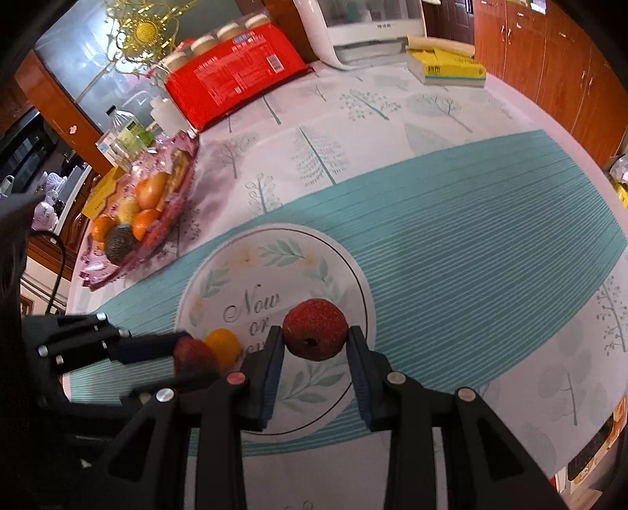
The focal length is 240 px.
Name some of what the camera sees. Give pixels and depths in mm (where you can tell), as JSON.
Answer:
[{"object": "orange fruit", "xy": [223, 345], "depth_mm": 174}, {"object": "mat", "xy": [243, 267], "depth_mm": 230}, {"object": "pink fruit tray", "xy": [98, 274]}]

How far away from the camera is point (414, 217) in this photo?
0.663 feet

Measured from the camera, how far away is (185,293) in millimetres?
238

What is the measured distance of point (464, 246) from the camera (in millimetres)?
178

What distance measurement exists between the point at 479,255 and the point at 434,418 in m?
0.160

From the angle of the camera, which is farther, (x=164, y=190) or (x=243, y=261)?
(x=164, y=190)

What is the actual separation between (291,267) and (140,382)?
0.234 metres

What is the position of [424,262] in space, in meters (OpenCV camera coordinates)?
(0.090, -0.006, 0.183)

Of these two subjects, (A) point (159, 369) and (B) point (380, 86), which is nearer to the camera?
(A) point (159, 369)

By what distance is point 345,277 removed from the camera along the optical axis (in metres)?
0.197

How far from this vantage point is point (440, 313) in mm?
164

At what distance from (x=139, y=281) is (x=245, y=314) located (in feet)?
0.651

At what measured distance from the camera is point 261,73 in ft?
1.195

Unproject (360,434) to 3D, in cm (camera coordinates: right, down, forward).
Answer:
(3.3, 12.0, 14.3)

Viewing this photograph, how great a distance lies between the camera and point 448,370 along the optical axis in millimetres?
144

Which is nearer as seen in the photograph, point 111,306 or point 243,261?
point 243,261

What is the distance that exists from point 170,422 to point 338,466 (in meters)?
0.143

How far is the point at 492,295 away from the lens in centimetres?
15.4
